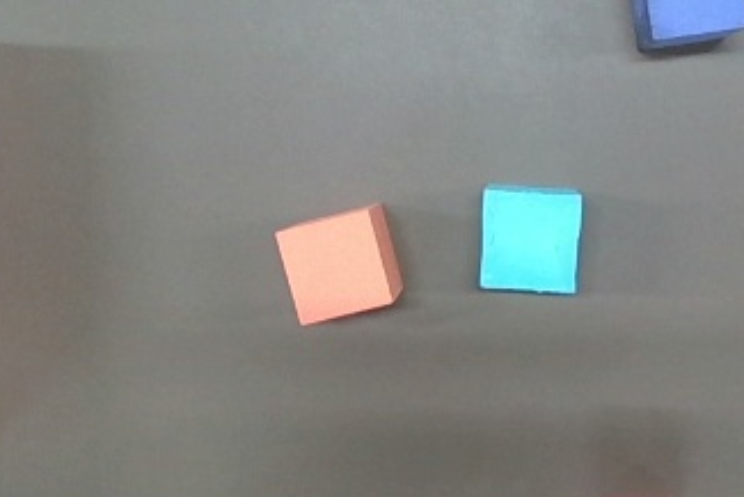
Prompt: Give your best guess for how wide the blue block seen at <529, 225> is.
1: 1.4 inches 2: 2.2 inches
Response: 2

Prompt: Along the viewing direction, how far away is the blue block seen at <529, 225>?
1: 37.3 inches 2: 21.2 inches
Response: 2

